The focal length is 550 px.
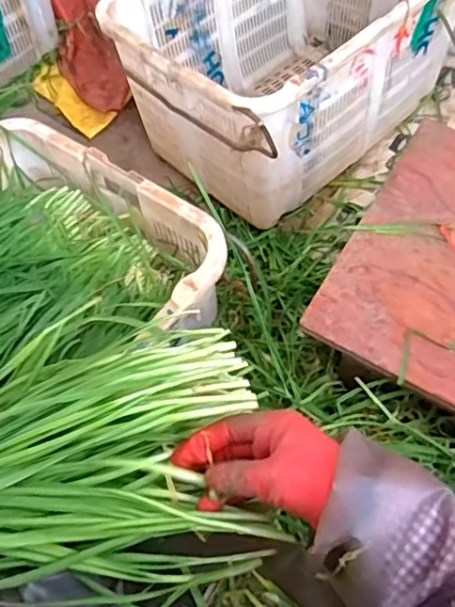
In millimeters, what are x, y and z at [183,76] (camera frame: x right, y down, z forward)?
(-74, -381, 929)

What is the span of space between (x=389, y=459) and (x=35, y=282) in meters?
0.56

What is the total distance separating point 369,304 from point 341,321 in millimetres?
41

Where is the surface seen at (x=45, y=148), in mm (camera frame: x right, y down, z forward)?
(-285, -243, 865)

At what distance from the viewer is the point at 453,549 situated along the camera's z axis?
320mm

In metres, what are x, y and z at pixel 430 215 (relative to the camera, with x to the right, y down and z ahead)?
(0.258, -0.111, 0.702)

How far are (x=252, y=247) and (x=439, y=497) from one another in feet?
2.79

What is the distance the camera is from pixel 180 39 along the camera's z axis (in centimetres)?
125.4

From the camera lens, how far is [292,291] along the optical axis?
1010mm

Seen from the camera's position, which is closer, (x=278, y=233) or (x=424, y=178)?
(x=424, y=178)

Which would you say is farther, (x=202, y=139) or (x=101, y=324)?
(x=202, y=139)

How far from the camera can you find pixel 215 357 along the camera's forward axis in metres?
0.41

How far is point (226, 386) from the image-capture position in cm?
42.3

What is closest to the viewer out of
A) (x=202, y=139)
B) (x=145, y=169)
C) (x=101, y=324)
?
(x=101, y=324)

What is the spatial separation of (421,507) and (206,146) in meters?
0.88

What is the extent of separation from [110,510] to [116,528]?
0.49 inches

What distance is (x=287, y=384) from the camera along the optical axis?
709mm

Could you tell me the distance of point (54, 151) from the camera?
86.1 centimetres

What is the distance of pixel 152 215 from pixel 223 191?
0.40 meters

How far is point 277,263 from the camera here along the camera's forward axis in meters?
1.10

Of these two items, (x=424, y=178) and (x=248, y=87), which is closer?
(x=424, y=178)

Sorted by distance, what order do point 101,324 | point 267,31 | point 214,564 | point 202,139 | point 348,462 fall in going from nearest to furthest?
point 348,462 → point 214,564 → point 101,324 → point 202,139 → point 267,31

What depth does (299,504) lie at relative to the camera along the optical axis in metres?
0.35
